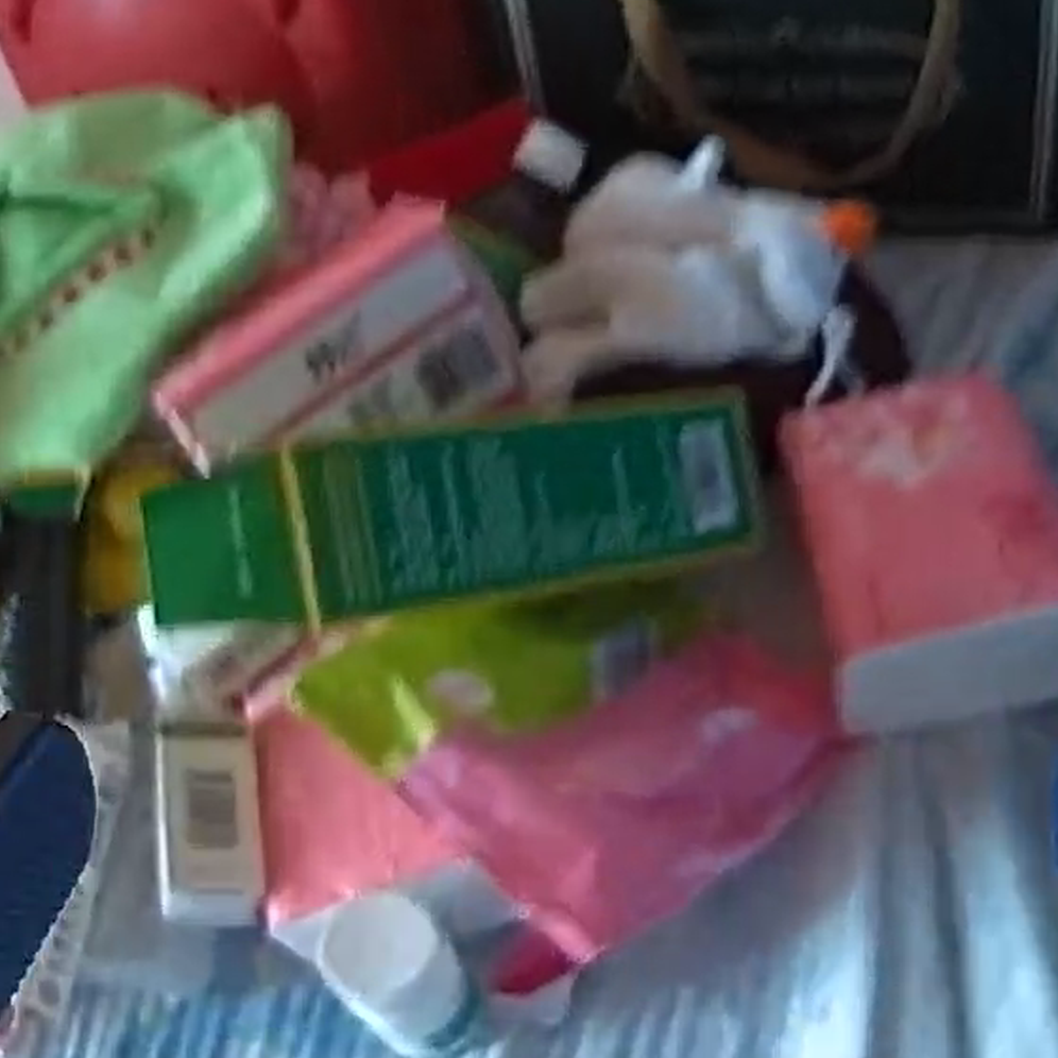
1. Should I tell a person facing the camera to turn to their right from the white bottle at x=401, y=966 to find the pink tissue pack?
No.
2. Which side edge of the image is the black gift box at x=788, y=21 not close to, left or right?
Left.
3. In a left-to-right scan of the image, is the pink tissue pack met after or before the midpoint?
After.
